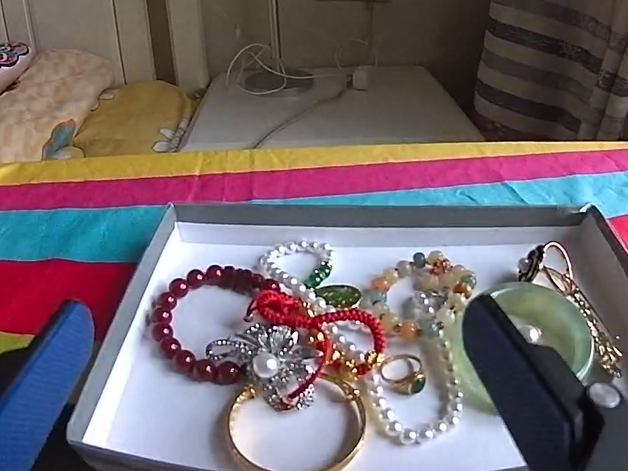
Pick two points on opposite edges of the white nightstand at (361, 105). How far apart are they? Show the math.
Real size ≈ 51.3 cm
Edges: (196, 112), (455, 102)
Size in the image = √((455 − 196)² + (112 − 102)²) = 259 px
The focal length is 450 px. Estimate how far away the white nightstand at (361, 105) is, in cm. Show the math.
Depth = focal length × real size / size in the image = 450 × 51.3 / 259 = 89.1 cm
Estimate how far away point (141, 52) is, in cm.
99.7
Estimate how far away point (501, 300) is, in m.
0.21
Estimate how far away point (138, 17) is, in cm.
95.4
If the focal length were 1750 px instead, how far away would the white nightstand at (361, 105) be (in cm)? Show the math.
Depth = focal length × real size / size in the image = 1750 × 51.3 / 259 = 346.6 cm
